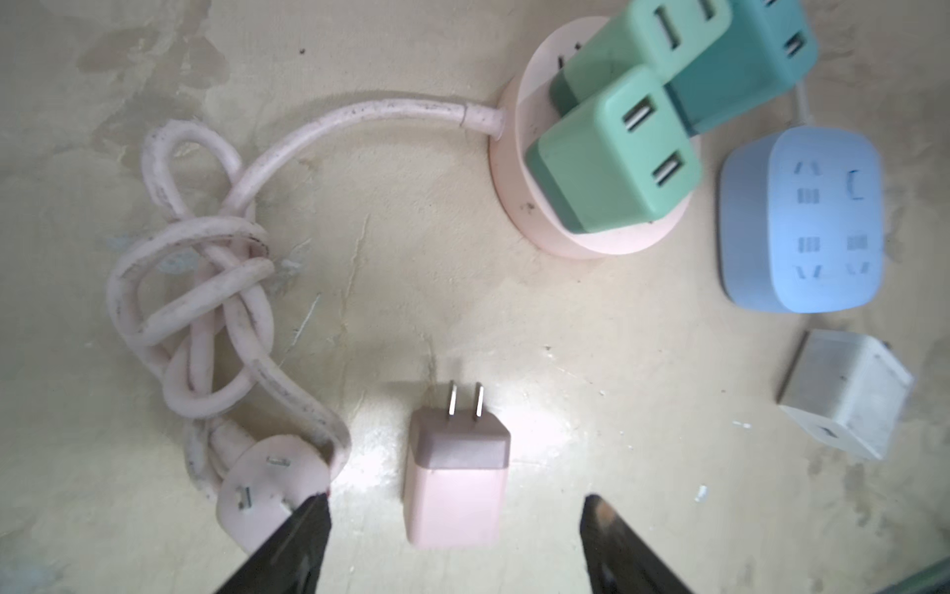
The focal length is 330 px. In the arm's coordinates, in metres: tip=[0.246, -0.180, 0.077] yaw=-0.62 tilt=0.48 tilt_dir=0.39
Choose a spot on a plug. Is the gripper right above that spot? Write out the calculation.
Plug: at (455, 489)
Where the gripper would land: (416, 393)
Error right in the picture ≈ 0.012 m
Error up in the picture ≈ -0.030 m
Picture right, in the arm's axes = (cos(yaw), sin(yaw)) = (cos(-0.62), sin(-0.62)) = (0.814, -0.581)
Picture up, in the arm's axes = (-sin(yaw), cos(yaw)) = (0.581, 0.814)
Move = error right * picture right + error up * picture up = 0.012 * (0.814, -0.581) + (-0.030) * (0.581, 0.814) = (-0.008, -0.031) m
Target = tip + move = (0.246, -0.180) + (-0.008, -0.031) = (0.238, -0.211) m
Length of the move = sqrt((-0.008)^2 + (-0.031)^2) = 0.032 m
Lined up (within 0.02 m)? 0.032 >= 0.02, so no
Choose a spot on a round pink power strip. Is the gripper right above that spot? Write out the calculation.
Round pink power strip: at (513, 189)
Where the gripper would land: (416, 393)
Error right in the picture ≈ 0.044 m
Error up in the picture ≈ 0.088 m
Picture right, in the arm's axes = (cos(yaw), sin(yaw)) = (cos(-0.62), sin(-0.62)) = (0.814, -0.581)
Picture up, in the arm's axes = (-sin(yaw), cos(yaw)) = (0.581, 0.814)
Move = error right * picture right + error up * picture up = 0.044 * (0.814, -0.581) + 0.088 * (0.581, 0.814) = (0.087, 0.046) m
Target = tip + move = (0.246, -0.180) + (0.087, 0.046) = (0.333, -0.134) m
Length of the move = sqrt(0.087^2 + 0.046^2) = 0.098 m
Lined up (within 0.02 m)? 0.098 >= 0.02, so no
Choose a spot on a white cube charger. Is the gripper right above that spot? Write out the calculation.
White cube charger: at (842, 396)
Where the gripper would land: (416, 393)
Error right in the picture ≈ 0.249 m
Error up in the picture ≈ -0.019 m
Picture right, in the arm's axes = (cos(yaw), sin(yaw)) = (cos(-0.62), sin(-0.62)) = (0.814, -0.581)
Picture up, in the arm's axes = (-sin(yaw), cos(yaw)) = (0.581, 0.814)
Move = error right * picture right + error up * picture up = 0.249 * (0.814, -0.581) + (-0.019) * (0.581, 0.814) = (0.192, -0.160) m
Target = tip + move = (0.246, -0.180) + (0.192, -0.160) = (0.438, -0.340) m
Length of the move = sqrt(0.192^2 + (-0.160)^2) = 0.250 m
Lined up (within 0.02 m)? 0.250 >= 0.02, so no
